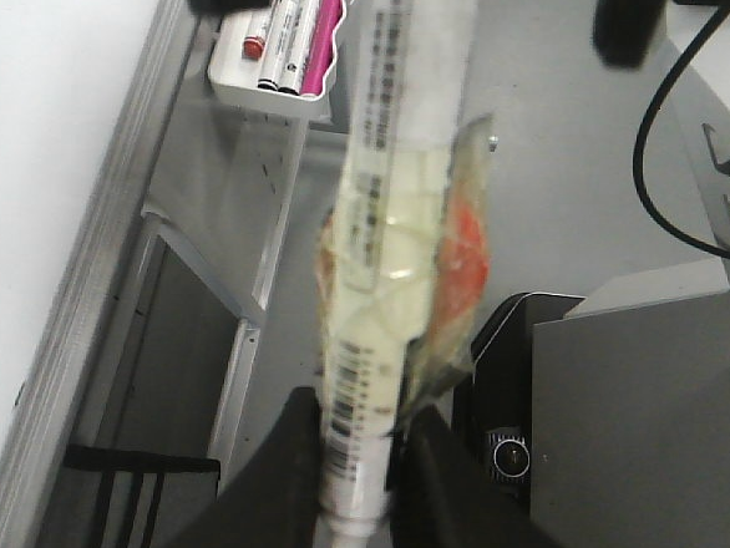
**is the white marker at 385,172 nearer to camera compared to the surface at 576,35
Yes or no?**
Yes

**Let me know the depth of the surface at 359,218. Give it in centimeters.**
8.5cm

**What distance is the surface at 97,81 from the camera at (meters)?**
0.252m

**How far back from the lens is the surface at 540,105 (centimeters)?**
125.1cm

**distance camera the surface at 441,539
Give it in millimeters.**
70mm

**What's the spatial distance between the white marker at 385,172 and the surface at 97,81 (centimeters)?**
21.4cm

